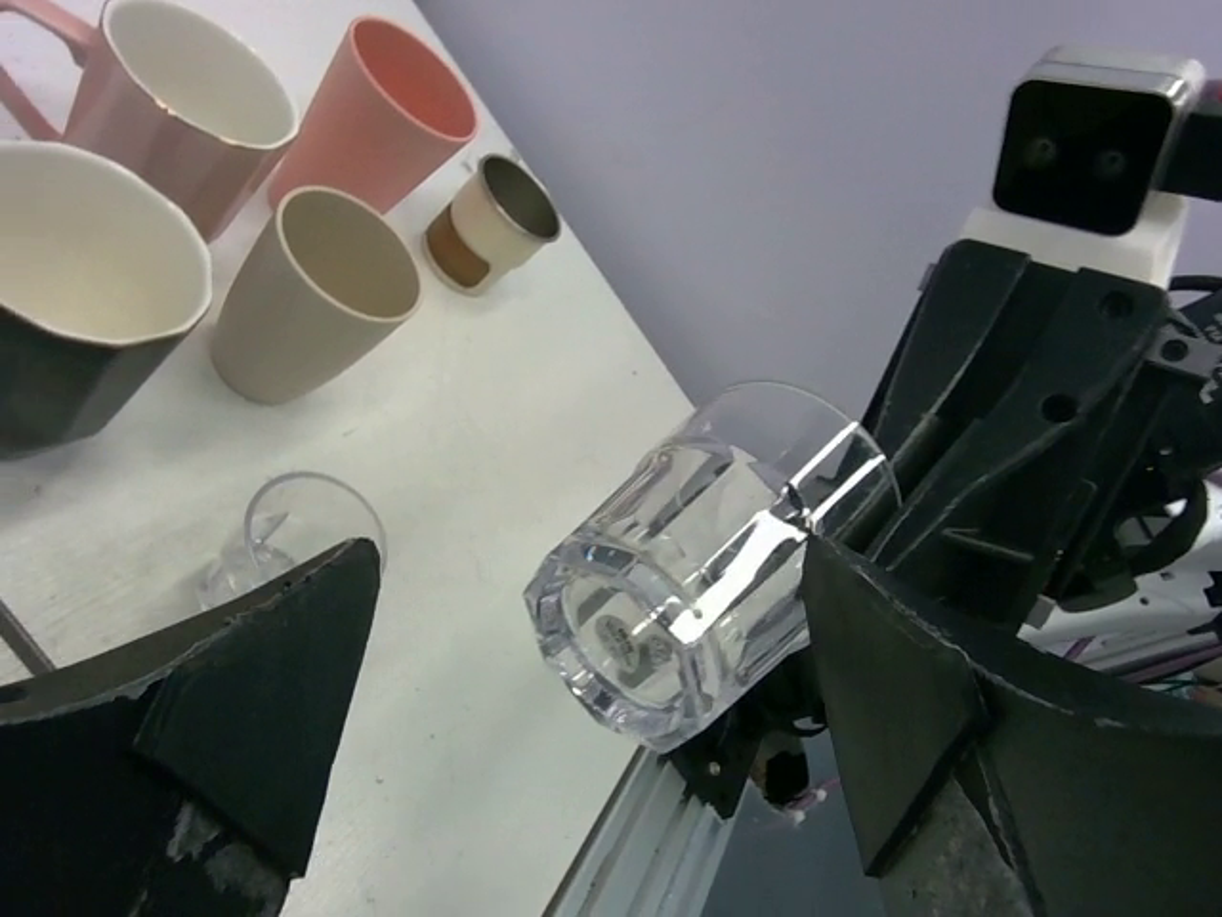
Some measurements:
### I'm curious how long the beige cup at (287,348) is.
Around 0.118 meters

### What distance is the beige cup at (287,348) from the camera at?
Around 0.363 meters

